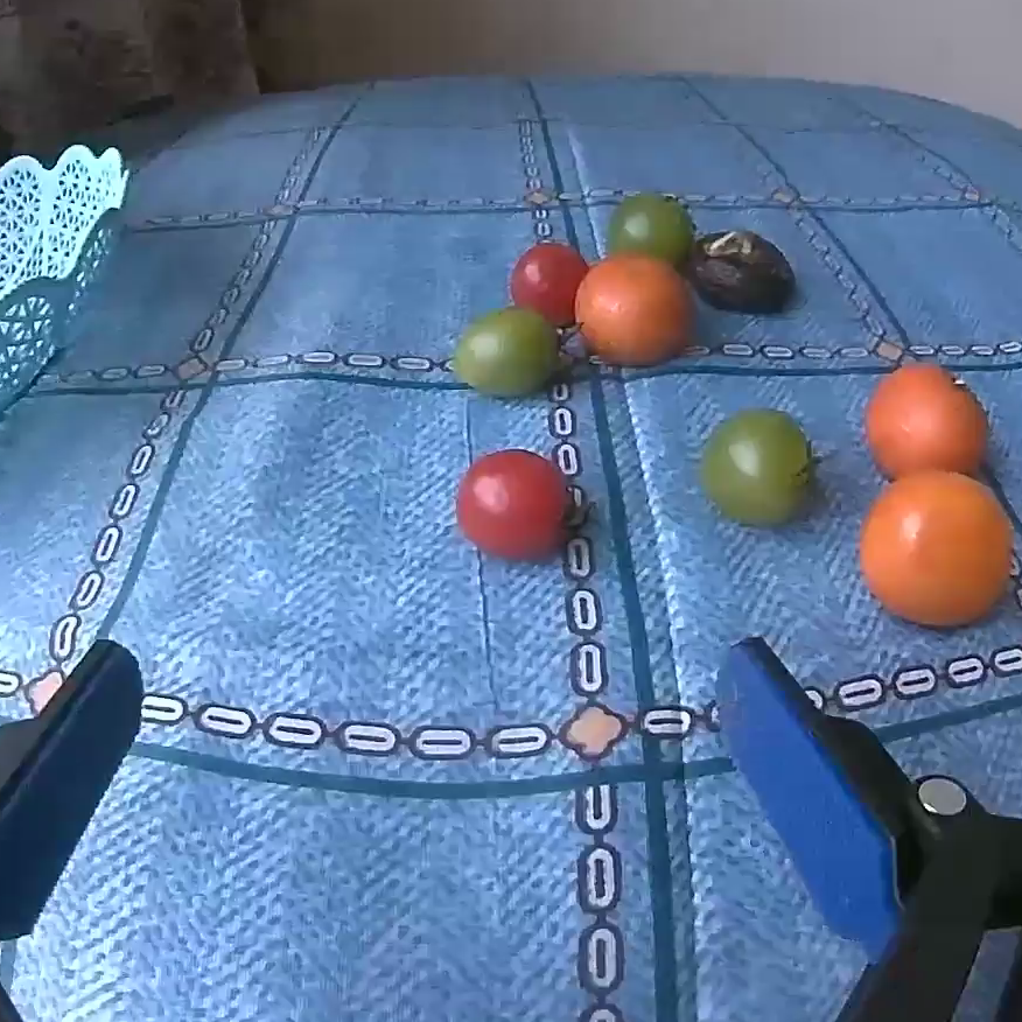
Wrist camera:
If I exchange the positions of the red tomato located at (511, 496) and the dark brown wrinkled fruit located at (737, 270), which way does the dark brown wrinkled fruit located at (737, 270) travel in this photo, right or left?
left
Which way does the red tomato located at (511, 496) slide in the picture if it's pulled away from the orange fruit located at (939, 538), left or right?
left
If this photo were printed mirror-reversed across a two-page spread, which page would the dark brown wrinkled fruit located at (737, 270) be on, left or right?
left
